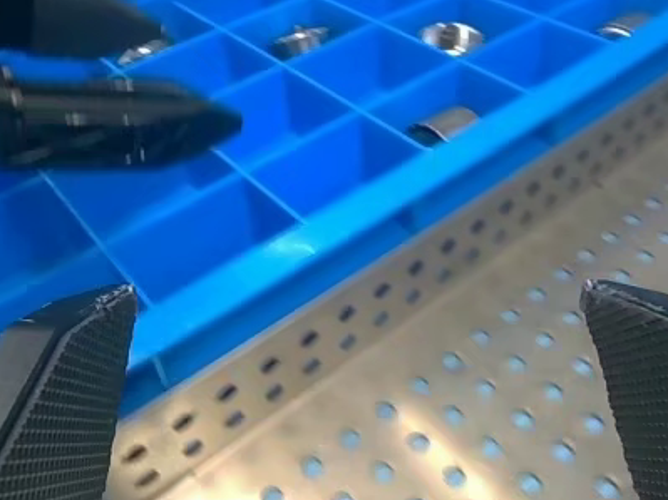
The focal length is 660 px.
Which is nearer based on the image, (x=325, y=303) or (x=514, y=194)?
(x=325, y=303)

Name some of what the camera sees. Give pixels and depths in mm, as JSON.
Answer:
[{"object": "perforated steel floor", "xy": [496, 415], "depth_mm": 224}]

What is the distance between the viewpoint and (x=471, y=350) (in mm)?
243

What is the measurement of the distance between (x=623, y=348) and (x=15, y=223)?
8.87 inches

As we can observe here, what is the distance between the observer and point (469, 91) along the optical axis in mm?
307

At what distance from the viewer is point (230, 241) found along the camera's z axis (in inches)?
10.28

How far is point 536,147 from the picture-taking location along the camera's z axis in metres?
0.259

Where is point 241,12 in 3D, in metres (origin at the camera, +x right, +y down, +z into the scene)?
(-0.058, -0.149, 0.405)

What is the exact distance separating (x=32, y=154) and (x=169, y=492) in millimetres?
113

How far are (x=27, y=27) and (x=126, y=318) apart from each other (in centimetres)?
17.9

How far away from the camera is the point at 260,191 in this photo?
0.246 metres

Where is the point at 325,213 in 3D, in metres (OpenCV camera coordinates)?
(-0.003, -0.012, 0.211)

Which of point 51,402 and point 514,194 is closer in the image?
point 51,402

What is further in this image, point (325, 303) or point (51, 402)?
point (325, 303)

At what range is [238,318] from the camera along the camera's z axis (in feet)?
0.641

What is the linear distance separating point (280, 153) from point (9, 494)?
21.1 cm

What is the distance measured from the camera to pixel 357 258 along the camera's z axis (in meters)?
0.217

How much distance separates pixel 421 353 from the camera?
24.2 centimetres
